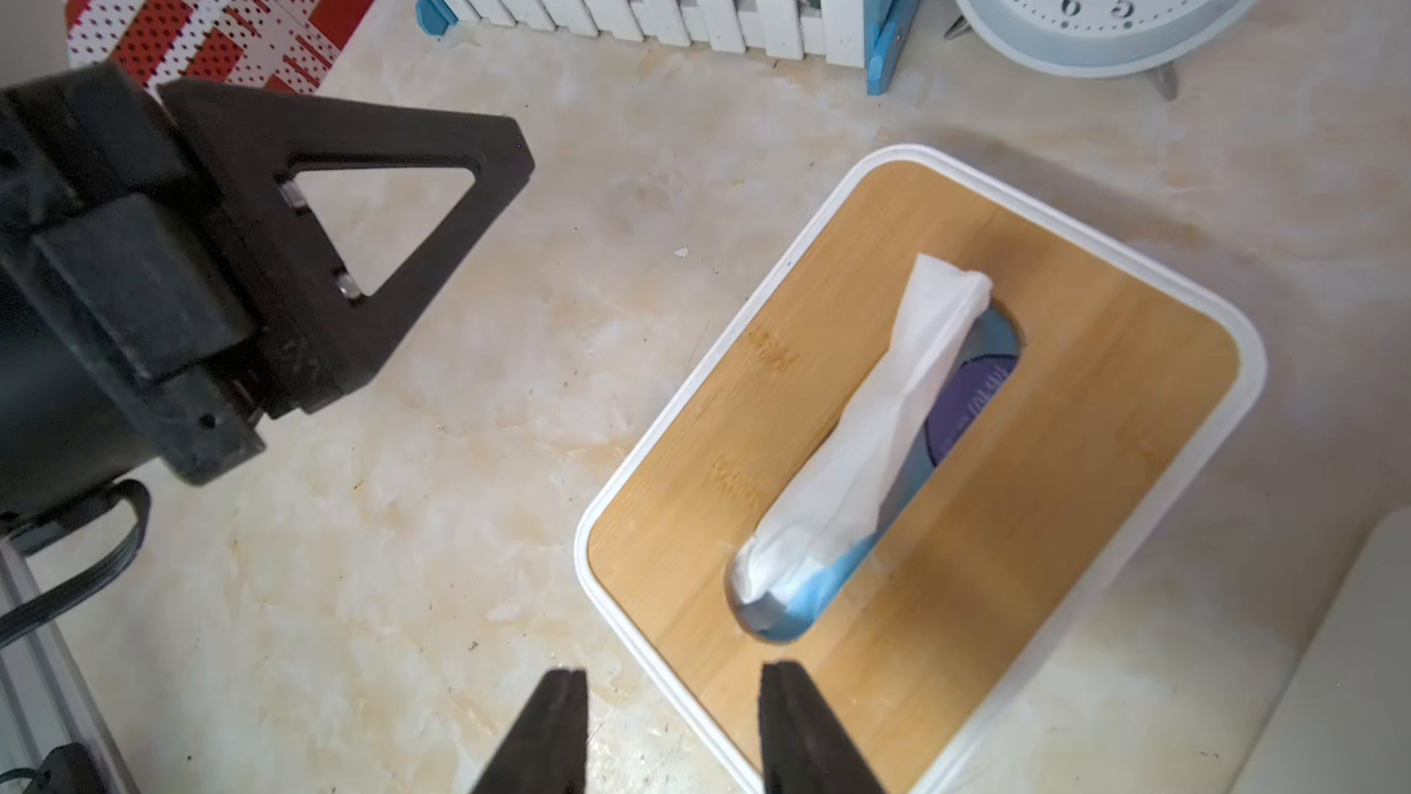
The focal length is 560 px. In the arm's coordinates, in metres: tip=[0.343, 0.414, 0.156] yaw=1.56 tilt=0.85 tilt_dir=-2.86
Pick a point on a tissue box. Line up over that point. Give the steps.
Tissue box: at (1073, 435)
Spot straight below the gripper: (755, 661)
Gap right in the picture ≈ 0.093 m
Gap up in the picture ≈ 0.058 m
Picture right, in the arm's axes = (cos(yaw), sin(yaw)) = (cos(1.56), sin(1.56)) = (0.011, 1.000)
Picture up, in the arm's axes = (-sin(yaw), cos(yaw)) = (-1.000, 0.011)
Move = gap right × picture right + gap up × picture up = 0.093 × (0.011, 1.000) + 0.058 × (-1.000, 0.011) = (-0.057, 0.094) m
Target = tip + move = (0.343, 0.414) + (-0.057, 0.094) = (0.286, 0.508) m
Length of the move = √((-0.057)² + 0.094²) = 0.110 m
Lined up before the move (within 0.02 m)? 0.110 ≥ 0.02, so no
